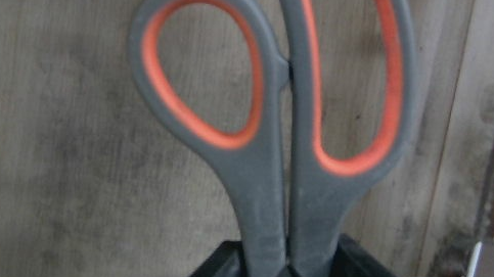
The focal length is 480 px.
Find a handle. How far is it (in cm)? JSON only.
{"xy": [326, 183], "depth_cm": 13.0}
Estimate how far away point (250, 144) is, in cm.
12.7
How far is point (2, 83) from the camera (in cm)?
19.6
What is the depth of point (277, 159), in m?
0.127
